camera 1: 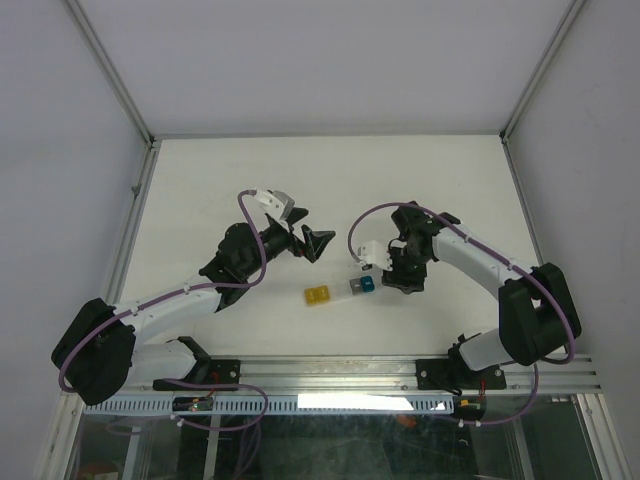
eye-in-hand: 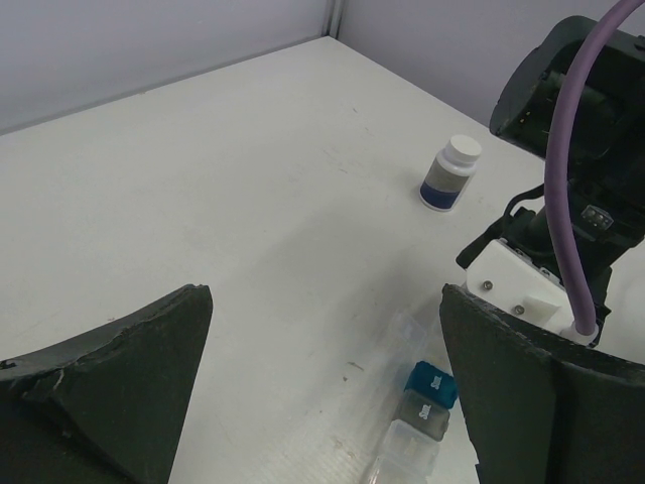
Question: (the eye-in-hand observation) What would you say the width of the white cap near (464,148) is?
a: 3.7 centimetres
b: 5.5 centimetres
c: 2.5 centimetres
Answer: a

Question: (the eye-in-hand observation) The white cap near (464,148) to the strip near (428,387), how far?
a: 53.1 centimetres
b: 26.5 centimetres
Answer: b

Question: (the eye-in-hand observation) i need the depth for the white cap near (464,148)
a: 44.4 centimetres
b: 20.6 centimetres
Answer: a

